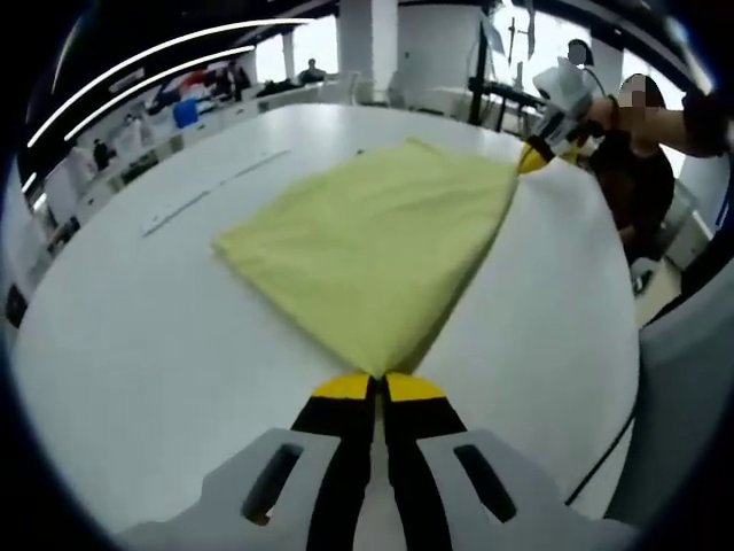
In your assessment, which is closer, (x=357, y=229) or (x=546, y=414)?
(x=546, y=414)

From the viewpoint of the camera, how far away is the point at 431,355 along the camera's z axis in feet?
0.43

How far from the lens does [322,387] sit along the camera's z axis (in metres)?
0.10

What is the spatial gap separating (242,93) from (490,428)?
3696 millimetres

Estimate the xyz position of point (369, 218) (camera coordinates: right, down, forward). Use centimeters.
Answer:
(-0.6, -4.7, 21.2)

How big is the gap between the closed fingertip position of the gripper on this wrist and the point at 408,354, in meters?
0.02

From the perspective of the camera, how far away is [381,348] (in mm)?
128

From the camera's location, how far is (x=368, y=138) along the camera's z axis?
0.40 m

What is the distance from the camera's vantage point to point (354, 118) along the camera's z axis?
540mm

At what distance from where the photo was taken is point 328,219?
210 millimetres

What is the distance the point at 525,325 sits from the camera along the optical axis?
14.0 cm

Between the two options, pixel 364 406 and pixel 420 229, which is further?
pixel 420 229

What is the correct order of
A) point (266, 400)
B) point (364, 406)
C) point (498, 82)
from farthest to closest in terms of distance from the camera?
point (498, 82) → point (266, 400) → point (364, 406)

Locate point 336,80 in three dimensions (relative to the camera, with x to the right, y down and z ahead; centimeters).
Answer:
(-40.0, -192.8, 188.7)

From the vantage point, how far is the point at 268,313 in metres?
0.15

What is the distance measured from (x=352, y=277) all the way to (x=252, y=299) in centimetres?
7.5

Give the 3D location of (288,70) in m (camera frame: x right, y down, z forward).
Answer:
(-2.050, -4.698, 3.966)

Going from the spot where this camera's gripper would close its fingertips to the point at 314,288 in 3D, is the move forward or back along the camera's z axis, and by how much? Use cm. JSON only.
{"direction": "forward", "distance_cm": 3.1}

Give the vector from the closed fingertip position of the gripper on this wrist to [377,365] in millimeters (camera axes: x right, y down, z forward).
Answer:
(3, -2, -3)

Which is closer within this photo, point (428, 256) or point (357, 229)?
point (428, 256)

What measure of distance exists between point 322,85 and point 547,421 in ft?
8.93

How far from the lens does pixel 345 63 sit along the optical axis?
10.979 ft

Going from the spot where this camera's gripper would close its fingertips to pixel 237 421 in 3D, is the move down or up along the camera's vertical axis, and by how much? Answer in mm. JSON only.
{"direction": "down", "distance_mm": 33}

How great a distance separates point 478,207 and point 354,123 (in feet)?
1.38

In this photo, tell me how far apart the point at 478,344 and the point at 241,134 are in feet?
2.43

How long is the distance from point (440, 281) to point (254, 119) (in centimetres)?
92.0

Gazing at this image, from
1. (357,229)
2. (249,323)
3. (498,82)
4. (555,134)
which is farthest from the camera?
(498,82)
